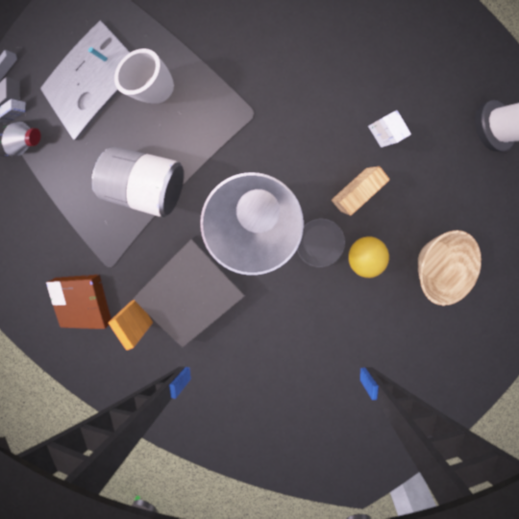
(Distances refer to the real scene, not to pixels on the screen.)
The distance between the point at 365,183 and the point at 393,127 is 0.08 meters.
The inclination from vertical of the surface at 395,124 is 89 deg.
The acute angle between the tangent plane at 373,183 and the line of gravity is 90 deg.
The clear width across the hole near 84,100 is 0.03 meters.
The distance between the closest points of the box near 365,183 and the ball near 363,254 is 0.04 meters.
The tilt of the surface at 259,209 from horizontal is 0 deg.
